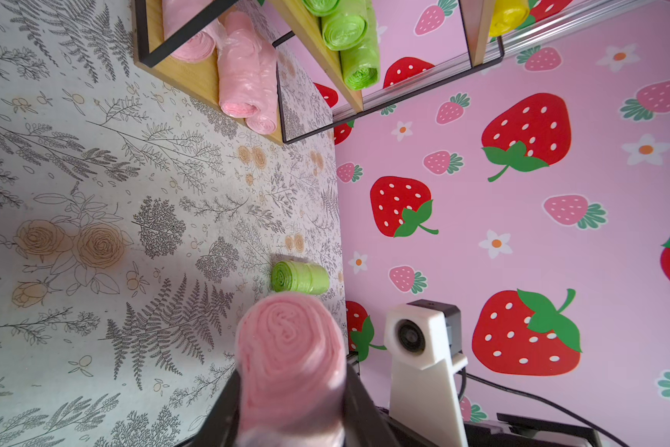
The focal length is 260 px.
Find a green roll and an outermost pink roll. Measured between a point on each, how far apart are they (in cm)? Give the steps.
Green roll: pixel (295, 276), depth ≈ 41.7 cm
Outermost pink roll: pixel (290, 349), depth ≈ 7.9 cm
Offset across the image ≈ 4.2 cm
Depth offset = 41.7 - 7.9 = 33.8 cm
Distance = √(offset across the image² + depth offset²) = √(4.2² + 33.8²) = 34.1 cm
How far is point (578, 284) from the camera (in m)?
0.514
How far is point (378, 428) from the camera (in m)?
0.070
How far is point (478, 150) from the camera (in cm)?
64.7
